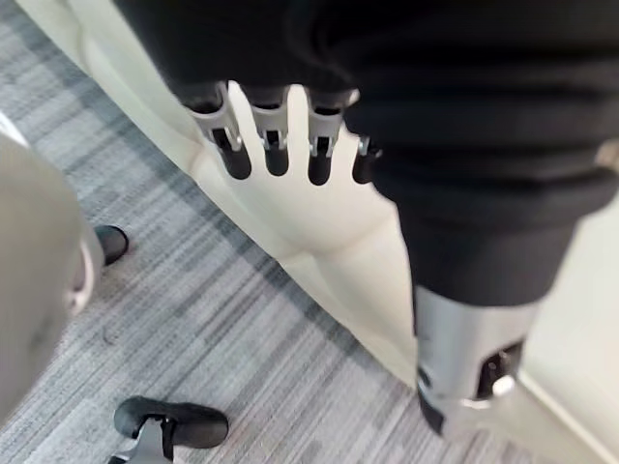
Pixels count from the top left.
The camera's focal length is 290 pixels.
10 centimetres — is the spot at (563,235) closer than that to the camera? Reply YES or NO.
Answer:
YES
distance camera the spot at (528,391)
Answer:
27.8 centimetres
Of the spot at (58,373) and the spot at (274,419), which is a longer way from the camera?
Answer:
the spot at (274,419)
